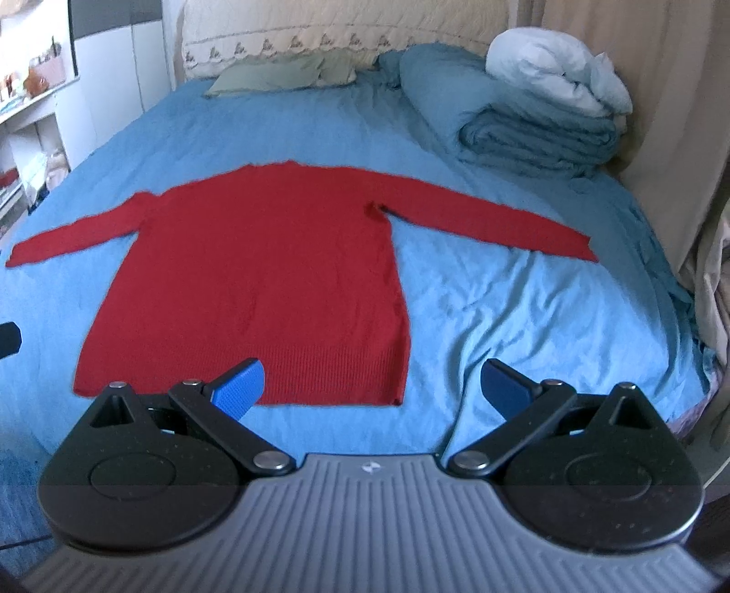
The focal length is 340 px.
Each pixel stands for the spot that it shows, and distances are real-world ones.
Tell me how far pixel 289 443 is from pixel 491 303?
0.334 meters

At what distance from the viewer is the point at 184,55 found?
1.233 meters

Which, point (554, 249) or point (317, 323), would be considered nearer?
point (317, 323)

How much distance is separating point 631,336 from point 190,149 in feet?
3.655

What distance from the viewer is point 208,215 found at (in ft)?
1.885

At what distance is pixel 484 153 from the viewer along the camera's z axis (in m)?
0.743

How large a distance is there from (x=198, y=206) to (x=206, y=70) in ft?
4.276

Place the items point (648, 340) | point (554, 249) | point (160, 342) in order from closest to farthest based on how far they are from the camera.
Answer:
point (160, 342) < point (648, 340) < point (554, 249)

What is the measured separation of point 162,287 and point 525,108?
2.780 ft

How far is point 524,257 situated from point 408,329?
286 mm

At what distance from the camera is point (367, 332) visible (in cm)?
41.5

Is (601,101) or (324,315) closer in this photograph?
(324,315)

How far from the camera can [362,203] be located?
628 mm

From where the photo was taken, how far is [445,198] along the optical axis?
2.197 feet

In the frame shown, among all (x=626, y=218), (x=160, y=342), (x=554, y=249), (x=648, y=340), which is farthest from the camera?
(x=626, y=218)

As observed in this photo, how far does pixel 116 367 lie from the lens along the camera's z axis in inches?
13.10

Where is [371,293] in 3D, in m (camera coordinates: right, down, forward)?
(-0.002, 0.002, 0.461)

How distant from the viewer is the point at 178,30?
114.3 centimetres

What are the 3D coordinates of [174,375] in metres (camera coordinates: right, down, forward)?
(-0.228, 0.096, 0.339)

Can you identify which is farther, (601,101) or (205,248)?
(601,101)

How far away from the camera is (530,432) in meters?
0.066

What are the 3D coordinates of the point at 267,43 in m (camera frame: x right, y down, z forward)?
(-0.521, -1.235, 1.300)

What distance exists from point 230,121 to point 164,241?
0.681m
